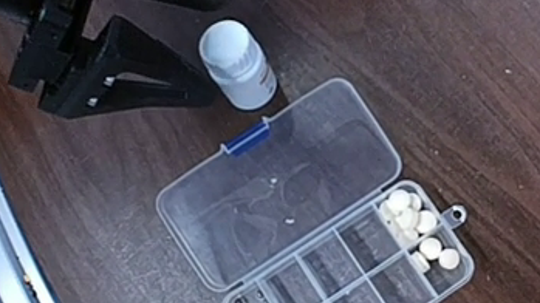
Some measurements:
In the wrist camera image, which vertical direction is the pill box at pixel (276, 223) from the small white bottle at pixel (235, 61)? Reply with down or up.
down
Should the box lid at pixel (314, 161) go down or up in the frame in order to reach the small white bottle at pixel (235, 61)?
up
Is the width of the box lid at pixel (314, 161) over 4.3 cm? (yes/no)
yes
